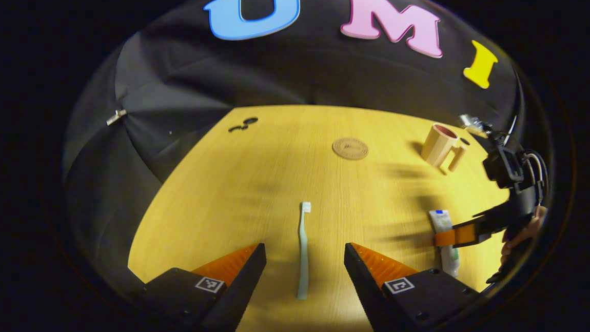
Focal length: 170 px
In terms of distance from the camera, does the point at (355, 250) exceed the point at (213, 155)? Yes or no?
No.
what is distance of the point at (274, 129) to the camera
The camera is separated from the point at (274, 129) by 474 mm.
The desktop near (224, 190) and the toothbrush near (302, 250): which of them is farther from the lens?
Between the desktop near (224, 190) and the toothbrush near (302, 250), the object deeper in the scene is the desktop.
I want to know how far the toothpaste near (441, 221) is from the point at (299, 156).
In the real scene, the toothpaste near (441, 221) and the point at (299, 156) are separated by 342 mm, point to point.
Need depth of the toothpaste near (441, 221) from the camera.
Relative to the camera, the toothpaste near (441, 221) sits at a depth of 194 mm.
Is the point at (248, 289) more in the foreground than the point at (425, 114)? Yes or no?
Yes.
